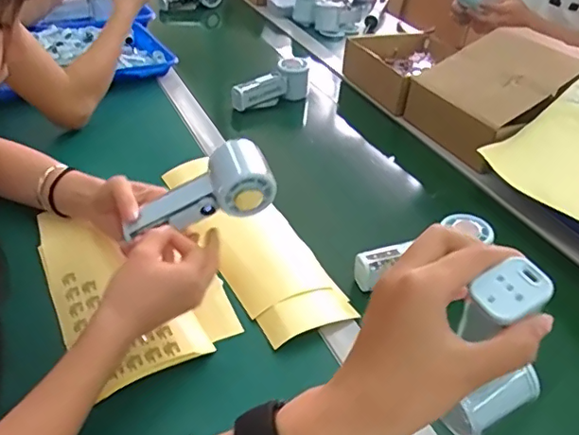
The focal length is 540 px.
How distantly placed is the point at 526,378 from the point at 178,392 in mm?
287

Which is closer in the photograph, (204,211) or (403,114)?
(204,211)

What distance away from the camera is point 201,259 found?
0.49 metres

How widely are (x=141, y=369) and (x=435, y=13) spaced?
1.70 m

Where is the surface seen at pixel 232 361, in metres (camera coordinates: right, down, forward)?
(-0.053, 0.134, 0.502)

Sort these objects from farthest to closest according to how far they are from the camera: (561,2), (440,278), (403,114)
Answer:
1. (561,2)
2. (403,114)
3. (440,278)

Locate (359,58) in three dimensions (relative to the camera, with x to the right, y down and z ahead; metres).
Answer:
(0.127, -0.292, 0.990)

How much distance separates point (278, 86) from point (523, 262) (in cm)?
70.3

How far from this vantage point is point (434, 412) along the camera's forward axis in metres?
0.27

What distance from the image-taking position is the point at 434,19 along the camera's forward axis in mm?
1828

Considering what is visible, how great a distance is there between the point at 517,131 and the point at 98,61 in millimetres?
610

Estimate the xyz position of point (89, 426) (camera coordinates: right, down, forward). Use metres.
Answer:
(-0.167, 0.174, 0.450)

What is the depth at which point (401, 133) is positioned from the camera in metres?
0.93

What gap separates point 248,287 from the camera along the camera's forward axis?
2.019 feet

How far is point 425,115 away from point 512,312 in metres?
0.62

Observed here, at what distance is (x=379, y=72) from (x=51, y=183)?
589mm

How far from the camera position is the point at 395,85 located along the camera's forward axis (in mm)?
920

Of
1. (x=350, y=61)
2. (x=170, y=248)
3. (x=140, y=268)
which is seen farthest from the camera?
(x=350, y=61)

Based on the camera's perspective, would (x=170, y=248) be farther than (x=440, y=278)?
Yes

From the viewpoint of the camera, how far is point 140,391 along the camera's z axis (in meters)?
0.47

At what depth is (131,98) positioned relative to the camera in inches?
34.61

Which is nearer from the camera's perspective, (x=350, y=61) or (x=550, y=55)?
(x=550, y=55)

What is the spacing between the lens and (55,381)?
1.306 ft
